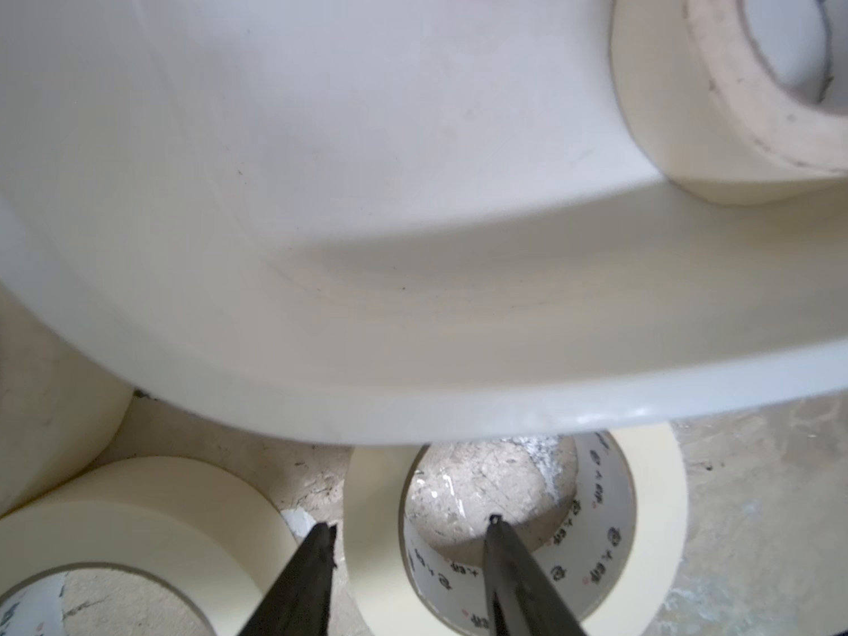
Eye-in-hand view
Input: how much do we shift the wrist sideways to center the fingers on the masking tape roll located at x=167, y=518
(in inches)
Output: 3.0 in left
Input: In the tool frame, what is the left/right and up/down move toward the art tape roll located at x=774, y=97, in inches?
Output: 4.4 in right; 3.8 in up
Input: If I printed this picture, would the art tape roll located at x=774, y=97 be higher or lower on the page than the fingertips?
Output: higher
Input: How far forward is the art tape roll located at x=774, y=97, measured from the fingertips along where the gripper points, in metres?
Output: 0.074 m
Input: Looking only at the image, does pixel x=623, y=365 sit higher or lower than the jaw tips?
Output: higher
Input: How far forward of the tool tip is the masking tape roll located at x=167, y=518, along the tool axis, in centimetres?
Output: 1.6 cm
